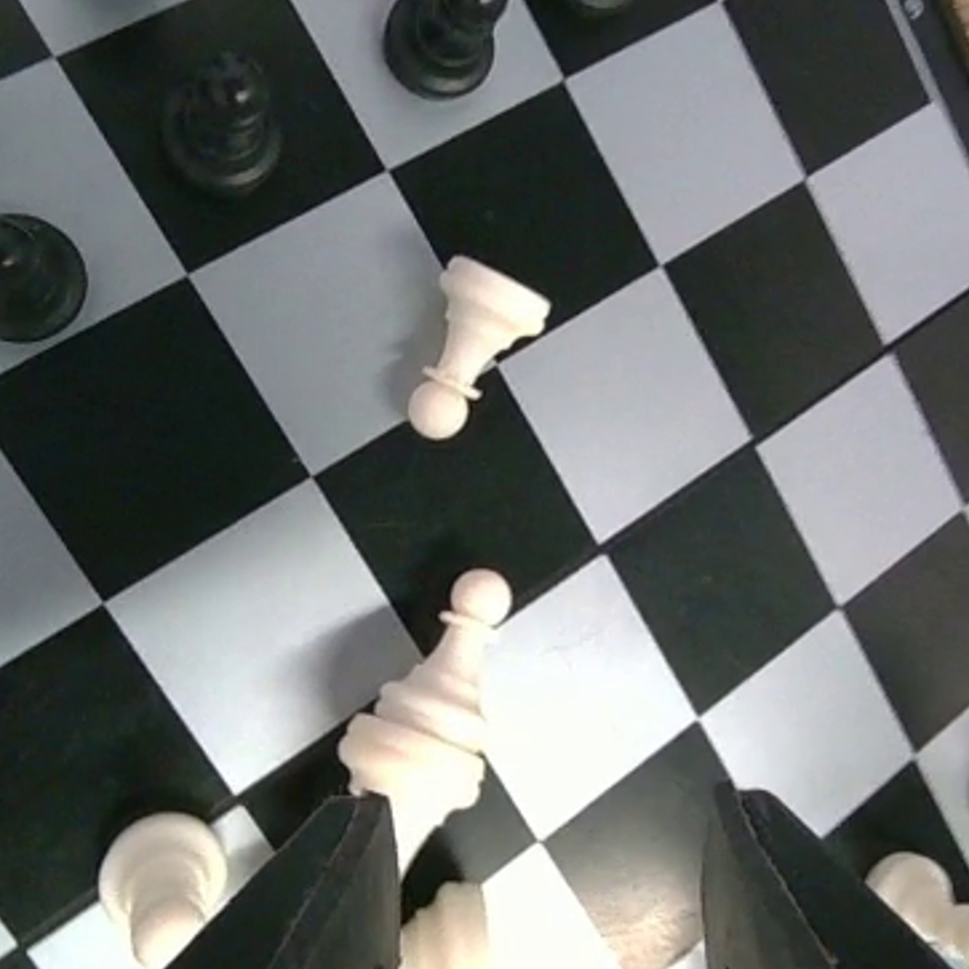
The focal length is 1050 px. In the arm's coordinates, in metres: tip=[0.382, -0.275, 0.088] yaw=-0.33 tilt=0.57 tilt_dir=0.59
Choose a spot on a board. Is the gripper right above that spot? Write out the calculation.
Board: pixel (807, 484)
Where the gripper would land: (434, 747)
Gap right in the image ~ 0.068 m
Gap up in the image ~ 0.033 m
Image right, in the arm's axes = (cos(yaw), sin(yaw)) = (cos(-0.33), sin(-0.33)) = (0.946, -0.324)
Image up, in the arm's axes = (-sin(yaw), cos(yaw)) = (0.324, 0.946)
Move = gap right * image right + gap up * image up = 0.068 * (0.946, -0.324) + 0.033 * (0.324, 0.946) = (0.075, 0.009) m
Goal = tip + move = (0.382, -0.275) + (0.075, 0.009) = (0.457, -0.266) m
Distance to move = sqrt(0.075**2 + 0.009**2) = 0.076 m
Lined up (within 0.02 m)? 0.076 >= 0.02, so no
